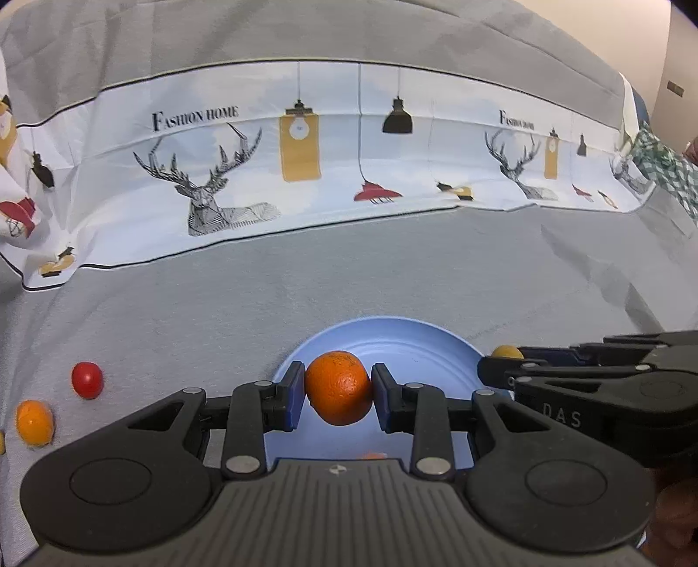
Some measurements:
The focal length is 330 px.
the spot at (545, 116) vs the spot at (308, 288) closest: the spot at (308, 288)
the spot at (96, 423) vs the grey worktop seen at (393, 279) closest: the spot at (96, 423)
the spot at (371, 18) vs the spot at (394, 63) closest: the spot at (371, 18)
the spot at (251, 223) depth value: 40.5 centimeters
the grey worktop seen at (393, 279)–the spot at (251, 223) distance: 19.5 centimeters
